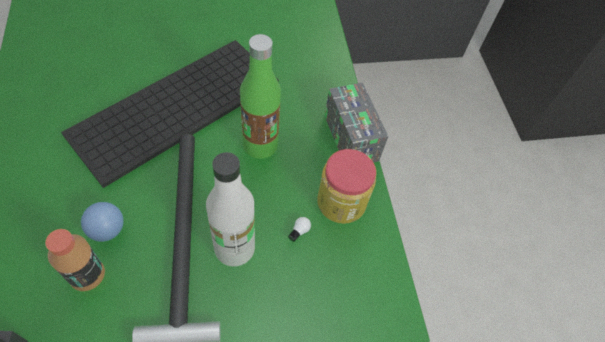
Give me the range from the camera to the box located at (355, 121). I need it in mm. 794 mm
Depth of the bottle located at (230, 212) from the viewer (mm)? 598 mm
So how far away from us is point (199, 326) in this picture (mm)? 653 mm
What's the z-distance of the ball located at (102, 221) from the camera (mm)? 692 mm
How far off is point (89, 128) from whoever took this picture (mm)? 817 mm
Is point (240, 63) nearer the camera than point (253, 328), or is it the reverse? point (253, 328)
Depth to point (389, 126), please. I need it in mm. 1909 mm
